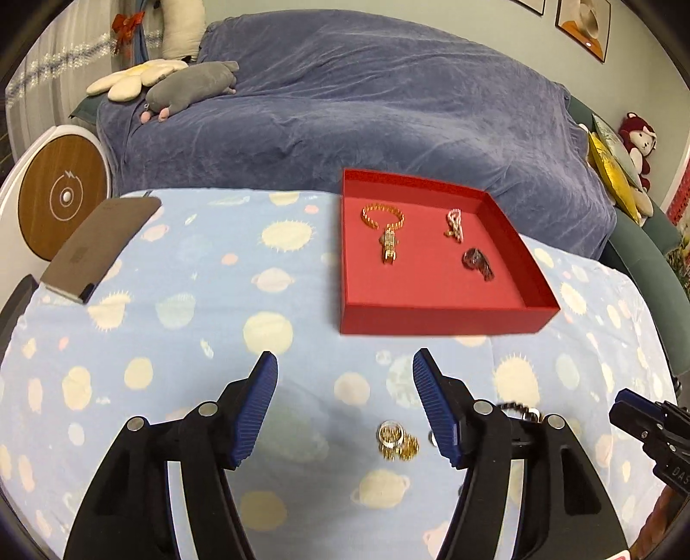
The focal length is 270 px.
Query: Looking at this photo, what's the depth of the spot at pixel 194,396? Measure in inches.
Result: Roughly 7.2 in.
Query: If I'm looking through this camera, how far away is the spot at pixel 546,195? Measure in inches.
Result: Roughly 28.1 in.
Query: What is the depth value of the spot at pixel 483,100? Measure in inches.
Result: Roughly 33.8 in.
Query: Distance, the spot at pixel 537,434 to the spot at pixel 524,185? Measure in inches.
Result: Roughly 36.8 in.
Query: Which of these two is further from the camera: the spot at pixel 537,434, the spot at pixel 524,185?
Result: The spot at pixel 524,185.
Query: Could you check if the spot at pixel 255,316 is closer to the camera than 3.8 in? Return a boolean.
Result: False
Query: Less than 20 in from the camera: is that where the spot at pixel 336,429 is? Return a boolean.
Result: True
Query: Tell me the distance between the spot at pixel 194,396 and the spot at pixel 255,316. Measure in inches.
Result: Roughly 3.7 in.
